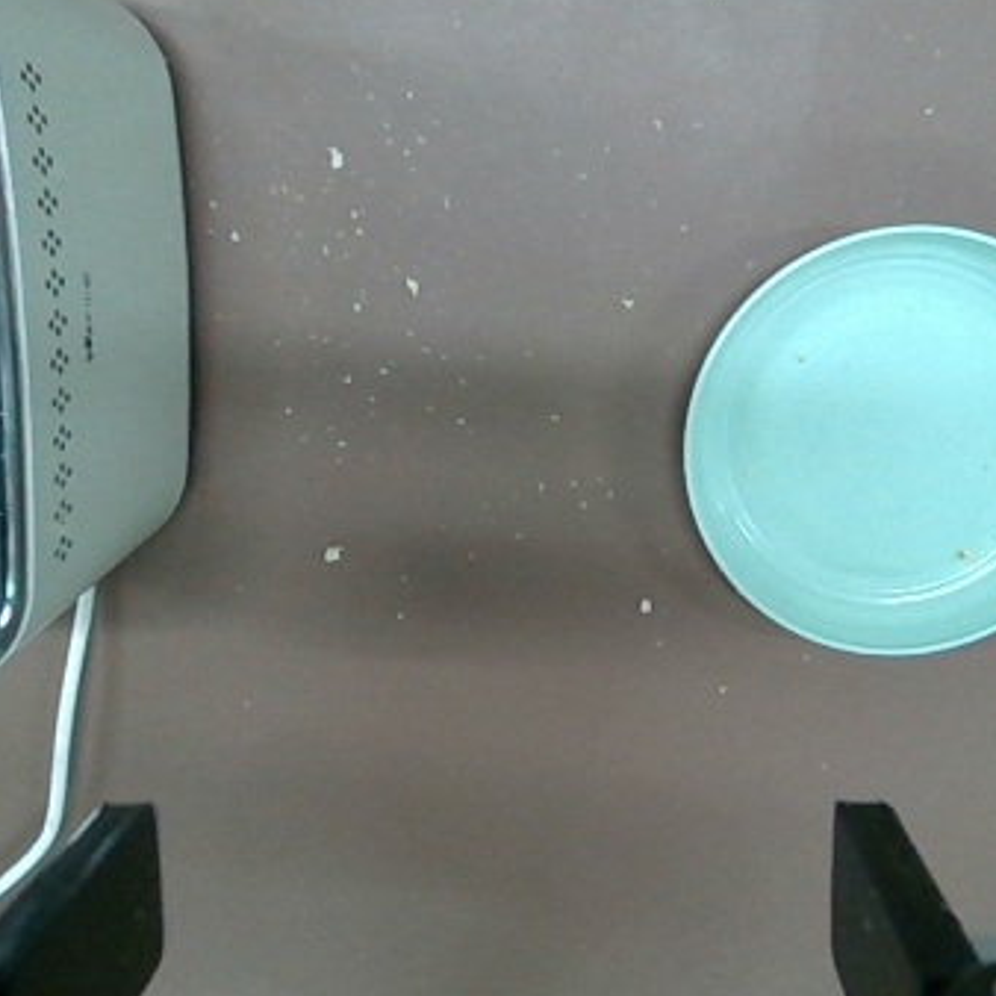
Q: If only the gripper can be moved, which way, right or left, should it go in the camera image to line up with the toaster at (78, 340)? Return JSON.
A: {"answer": "left"}
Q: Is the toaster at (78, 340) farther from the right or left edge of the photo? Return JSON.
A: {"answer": "right"}
